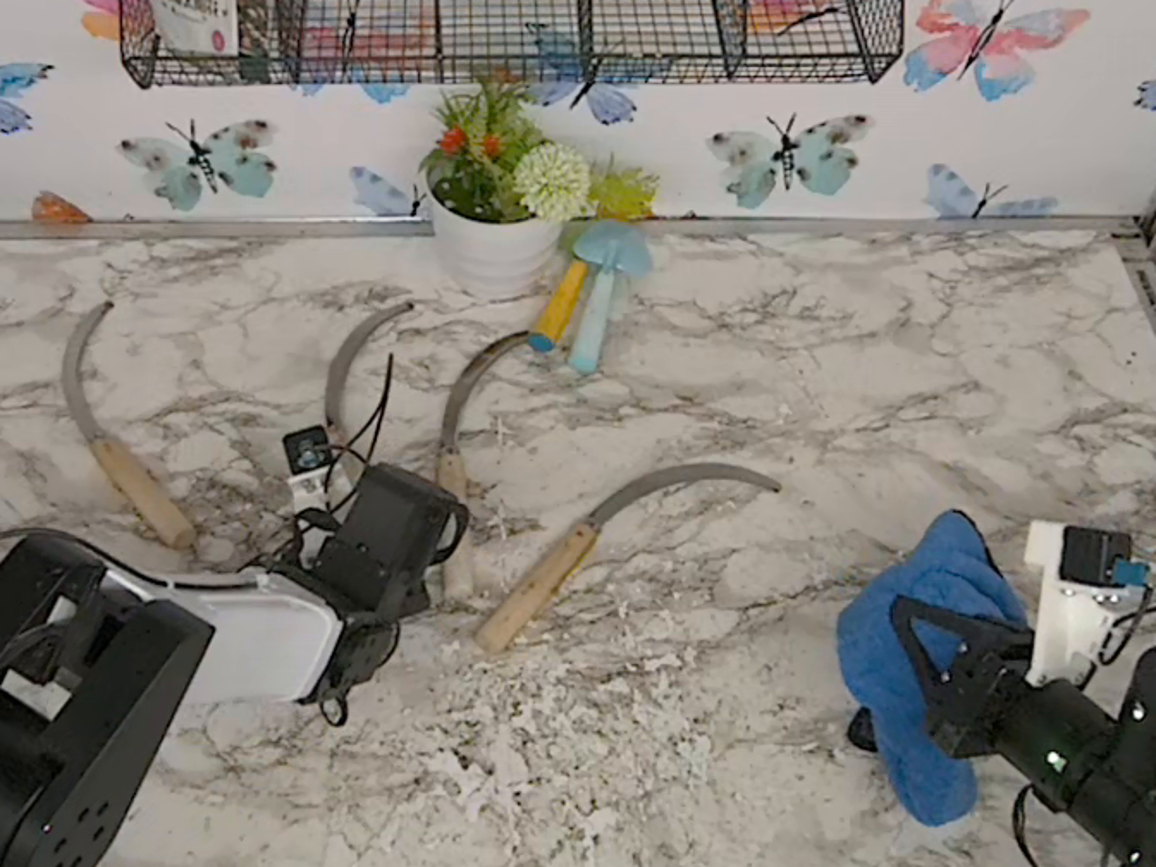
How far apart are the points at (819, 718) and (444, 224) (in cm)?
49.6
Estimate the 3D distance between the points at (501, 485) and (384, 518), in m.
0.280
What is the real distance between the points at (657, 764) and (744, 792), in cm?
6.1
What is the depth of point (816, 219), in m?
1.264
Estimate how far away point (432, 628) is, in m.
0.970
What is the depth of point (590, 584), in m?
0.997
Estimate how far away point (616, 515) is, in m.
1.030
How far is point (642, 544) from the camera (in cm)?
101.6
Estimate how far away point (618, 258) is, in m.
1.184
